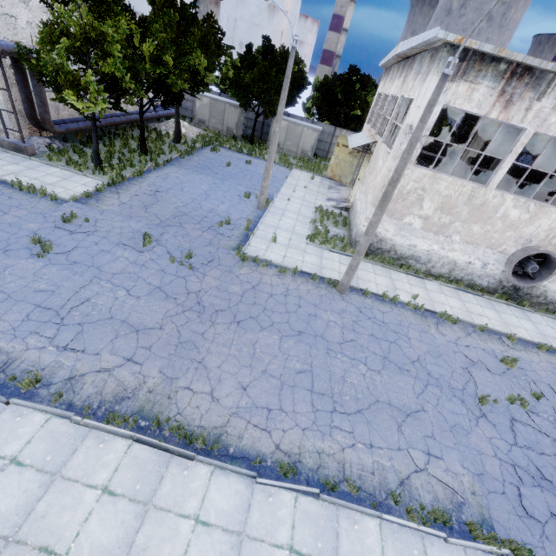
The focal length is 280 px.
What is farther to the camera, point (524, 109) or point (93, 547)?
point (524, 109)

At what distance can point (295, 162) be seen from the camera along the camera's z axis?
30406mm

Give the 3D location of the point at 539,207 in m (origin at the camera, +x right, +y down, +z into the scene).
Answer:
(12.74, -3.46, 13.57)

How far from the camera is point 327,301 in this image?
40.5 ft

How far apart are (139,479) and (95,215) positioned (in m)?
12.0

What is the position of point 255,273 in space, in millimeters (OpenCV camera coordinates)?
(-1020, -220, 12797)

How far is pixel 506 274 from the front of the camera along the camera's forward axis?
620 inches

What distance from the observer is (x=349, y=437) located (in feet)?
25.5

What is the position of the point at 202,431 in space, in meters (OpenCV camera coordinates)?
(-1.90, 3.87, 7.01)

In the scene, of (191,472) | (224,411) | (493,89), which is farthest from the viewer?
(493,89)

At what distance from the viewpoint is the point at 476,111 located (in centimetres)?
1198

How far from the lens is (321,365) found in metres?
9.51

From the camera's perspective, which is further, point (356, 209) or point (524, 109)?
point (356, 209)

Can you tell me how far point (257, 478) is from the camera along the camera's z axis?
6.37 meters

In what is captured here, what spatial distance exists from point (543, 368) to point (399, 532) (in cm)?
1079

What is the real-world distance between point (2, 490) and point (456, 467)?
420 inches

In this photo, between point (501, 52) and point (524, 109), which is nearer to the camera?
point (501, 52)

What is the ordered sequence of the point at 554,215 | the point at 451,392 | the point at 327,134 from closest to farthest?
the point at 451,392, the point at 554,215, the point at 327,134

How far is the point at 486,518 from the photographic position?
6961 mm

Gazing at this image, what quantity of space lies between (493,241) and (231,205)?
1507 centimetres

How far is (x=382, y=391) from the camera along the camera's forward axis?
925 cm

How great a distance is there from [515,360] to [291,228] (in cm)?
1246

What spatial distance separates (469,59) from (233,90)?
2344 centimetres
